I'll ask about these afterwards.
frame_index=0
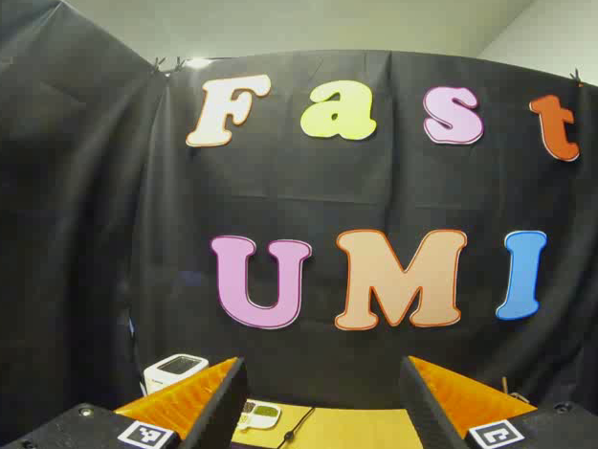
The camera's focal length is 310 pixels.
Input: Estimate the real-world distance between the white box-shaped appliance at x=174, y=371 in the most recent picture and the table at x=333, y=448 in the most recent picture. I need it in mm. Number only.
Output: 464
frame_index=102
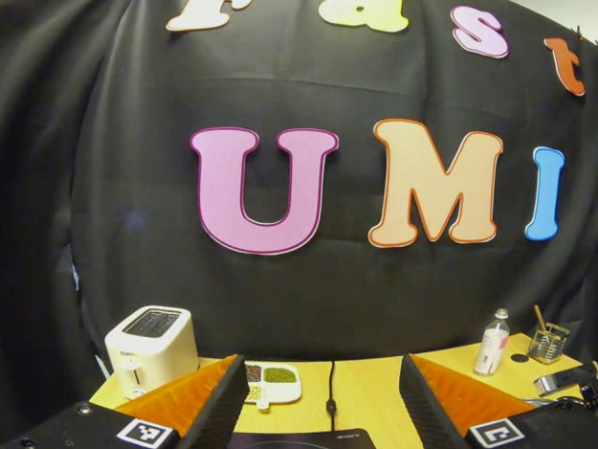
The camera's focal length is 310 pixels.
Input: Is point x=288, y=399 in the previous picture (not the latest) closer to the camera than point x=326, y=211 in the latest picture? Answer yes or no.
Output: no
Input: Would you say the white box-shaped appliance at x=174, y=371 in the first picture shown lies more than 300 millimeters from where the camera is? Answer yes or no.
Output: yes
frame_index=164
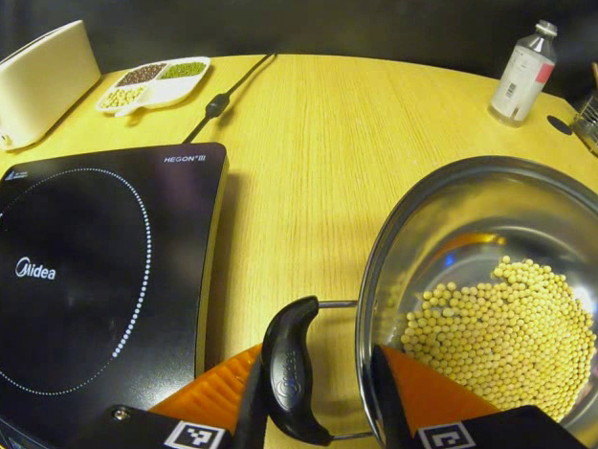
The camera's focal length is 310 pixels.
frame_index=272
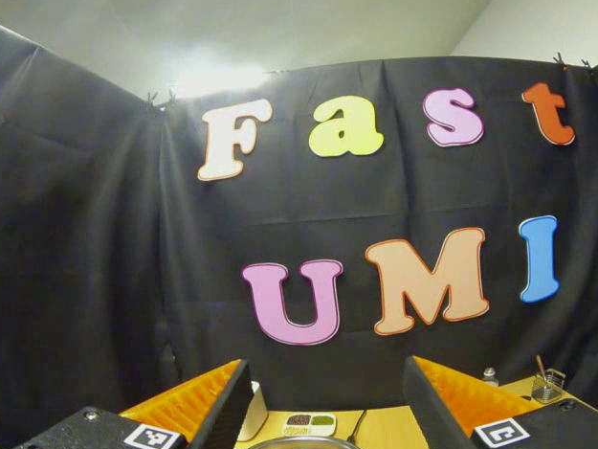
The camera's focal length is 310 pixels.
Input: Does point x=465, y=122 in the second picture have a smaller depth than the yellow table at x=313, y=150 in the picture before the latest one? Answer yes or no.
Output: no
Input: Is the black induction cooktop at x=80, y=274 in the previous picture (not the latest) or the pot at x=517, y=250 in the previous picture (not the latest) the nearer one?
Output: black induction cooktop
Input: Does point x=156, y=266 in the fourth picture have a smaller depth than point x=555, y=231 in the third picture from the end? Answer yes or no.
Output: no
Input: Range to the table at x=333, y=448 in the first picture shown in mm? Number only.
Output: 546
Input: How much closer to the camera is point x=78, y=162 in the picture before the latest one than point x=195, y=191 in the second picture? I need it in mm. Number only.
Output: 404
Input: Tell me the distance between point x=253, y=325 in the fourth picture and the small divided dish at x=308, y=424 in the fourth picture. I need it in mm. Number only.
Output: 395
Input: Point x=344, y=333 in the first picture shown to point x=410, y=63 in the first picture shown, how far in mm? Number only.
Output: 940
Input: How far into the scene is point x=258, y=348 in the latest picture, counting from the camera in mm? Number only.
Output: 871
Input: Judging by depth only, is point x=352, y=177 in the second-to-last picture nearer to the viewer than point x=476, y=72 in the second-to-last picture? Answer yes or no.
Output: yes
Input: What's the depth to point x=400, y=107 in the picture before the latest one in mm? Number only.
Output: 330
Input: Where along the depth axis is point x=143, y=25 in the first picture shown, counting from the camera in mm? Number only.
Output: 1567
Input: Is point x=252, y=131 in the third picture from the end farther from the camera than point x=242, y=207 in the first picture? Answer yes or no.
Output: no
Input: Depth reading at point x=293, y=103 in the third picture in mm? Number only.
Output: 330
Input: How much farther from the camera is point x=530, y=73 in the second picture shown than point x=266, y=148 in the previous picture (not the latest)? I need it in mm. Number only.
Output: 297
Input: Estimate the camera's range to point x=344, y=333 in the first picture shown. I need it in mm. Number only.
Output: 756
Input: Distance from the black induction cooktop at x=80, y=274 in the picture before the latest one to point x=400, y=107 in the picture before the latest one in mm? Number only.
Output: 369
